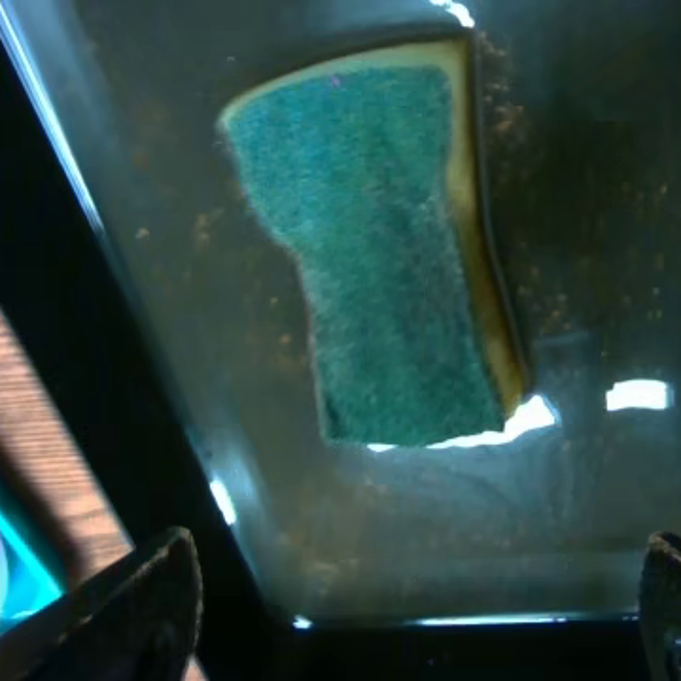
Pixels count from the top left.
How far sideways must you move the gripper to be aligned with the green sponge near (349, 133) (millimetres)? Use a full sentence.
Measured sideways from the fingers, the position of the green sponge near (349, 133) is 15 millimetres to the left.
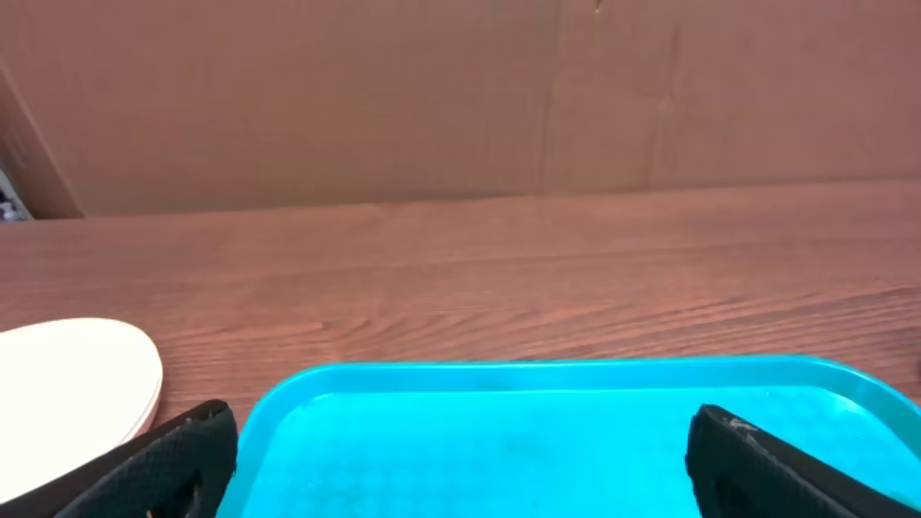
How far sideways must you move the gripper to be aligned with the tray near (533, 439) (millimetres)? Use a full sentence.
Measured sideways from the fingers, the position of the tray near (533, 439) is 45 millimetres to the right.
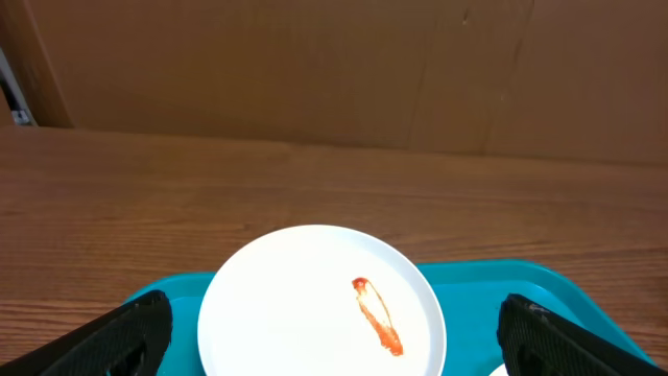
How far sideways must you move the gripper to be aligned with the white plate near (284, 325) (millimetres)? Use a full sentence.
Measured sideways from the fingers, the position of the white plate near (284, 325) is 41 millimetres to the left.
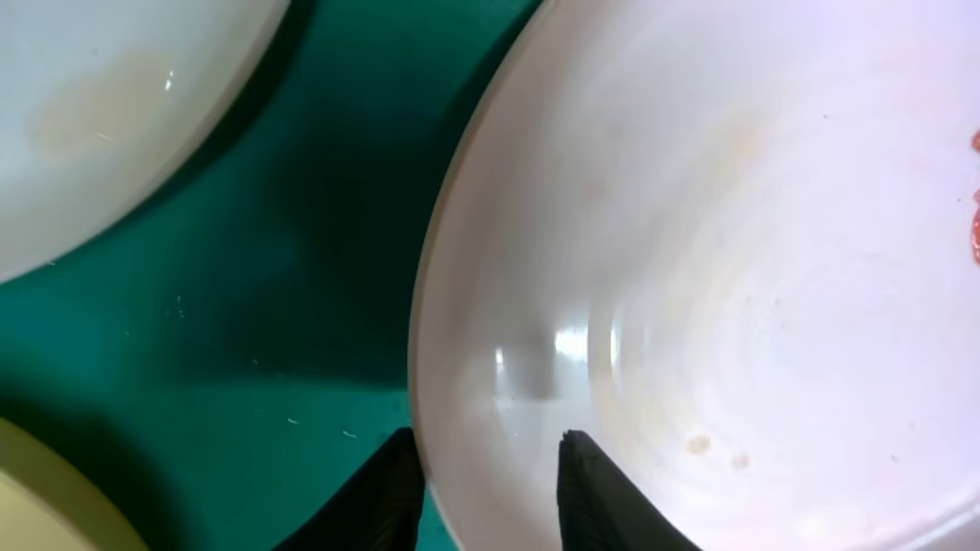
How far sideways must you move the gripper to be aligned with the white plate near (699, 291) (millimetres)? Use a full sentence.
Measured sideways from the fingers, the position of the white plate near (699, 291) is 44 millimetres to the right.
